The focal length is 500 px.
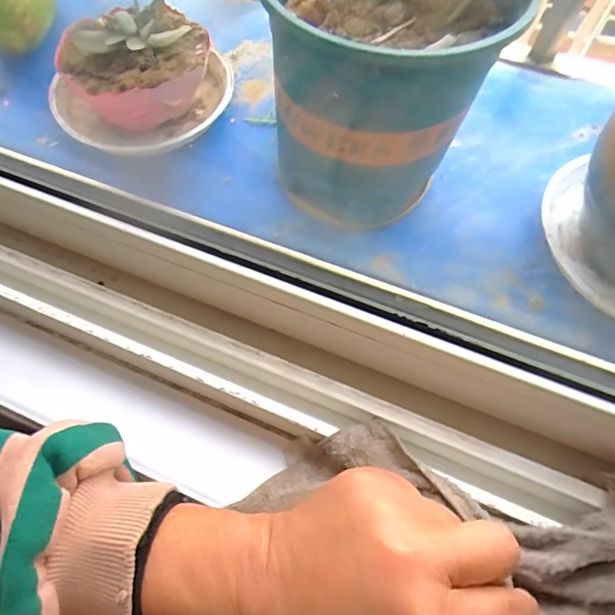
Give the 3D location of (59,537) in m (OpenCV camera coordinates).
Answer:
(-0.122, 0.112, 0.243)

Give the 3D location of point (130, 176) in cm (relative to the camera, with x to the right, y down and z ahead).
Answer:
(-14.8, -11.1, 40.6)

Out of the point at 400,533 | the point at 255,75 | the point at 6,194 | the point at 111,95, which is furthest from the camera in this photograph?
the point at 255,75

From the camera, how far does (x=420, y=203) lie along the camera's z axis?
420 mm

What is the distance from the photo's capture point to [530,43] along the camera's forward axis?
53.3 centimetres

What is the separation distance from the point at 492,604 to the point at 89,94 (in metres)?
0.414

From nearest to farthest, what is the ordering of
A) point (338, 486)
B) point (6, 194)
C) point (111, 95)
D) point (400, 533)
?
point (400, 533) < point (338, 486) < point (6, 194) < point (111, 95)

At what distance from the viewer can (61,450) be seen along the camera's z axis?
0.256 metres

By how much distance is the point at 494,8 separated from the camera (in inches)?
12.90

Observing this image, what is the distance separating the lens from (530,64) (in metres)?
0.545

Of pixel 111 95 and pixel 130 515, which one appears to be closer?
pixel 130 515

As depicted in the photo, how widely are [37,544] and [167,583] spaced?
6.3 centimetres

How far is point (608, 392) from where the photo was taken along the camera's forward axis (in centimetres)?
28.9

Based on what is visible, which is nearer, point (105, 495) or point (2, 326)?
point (105, 495)

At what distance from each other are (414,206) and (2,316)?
327mm

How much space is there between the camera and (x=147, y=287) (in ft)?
1.184

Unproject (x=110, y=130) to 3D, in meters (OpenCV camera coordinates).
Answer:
(-0.176, -0.158, 0.428)

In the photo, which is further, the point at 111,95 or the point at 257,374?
the point at 111,95

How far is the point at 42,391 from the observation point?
0.330 meters

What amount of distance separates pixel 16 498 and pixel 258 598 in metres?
0.120

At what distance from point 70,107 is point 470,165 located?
0.367 m

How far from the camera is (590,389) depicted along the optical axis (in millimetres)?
289

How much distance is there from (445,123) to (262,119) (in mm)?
189
